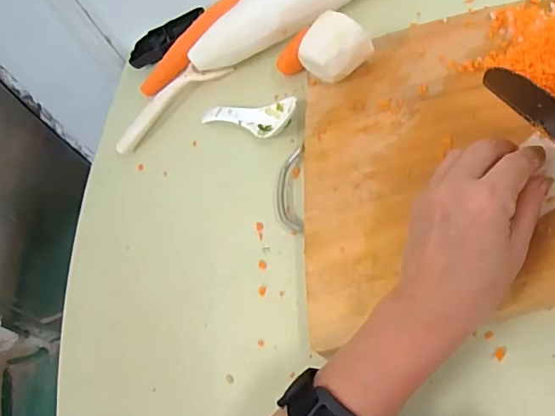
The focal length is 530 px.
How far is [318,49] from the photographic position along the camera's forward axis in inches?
16.27

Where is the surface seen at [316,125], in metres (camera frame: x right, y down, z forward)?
(0.030, -0.067, 0.432)

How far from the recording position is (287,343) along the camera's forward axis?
1.194 ft

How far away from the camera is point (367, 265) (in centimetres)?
34.1

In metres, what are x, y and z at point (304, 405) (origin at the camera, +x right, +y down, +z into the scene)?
(0.011, 0.104, 0.268)

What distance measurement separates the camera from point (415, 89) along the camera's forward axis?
401 mm

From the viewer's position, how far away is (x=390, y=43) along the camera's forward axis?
444 millimetres

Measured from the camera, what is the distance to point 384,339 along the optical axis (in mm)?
268

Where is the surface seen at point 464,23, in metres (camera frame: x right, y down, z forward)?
(0.145, -0.163, 0.415)

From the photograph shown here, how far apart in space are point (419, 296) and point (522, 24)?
0.246 metres

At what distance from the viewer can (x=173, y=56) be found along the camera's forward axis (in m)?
0.597

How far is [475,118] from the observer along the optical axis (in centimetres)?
35.8

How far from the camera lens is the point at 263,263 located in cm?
40.9
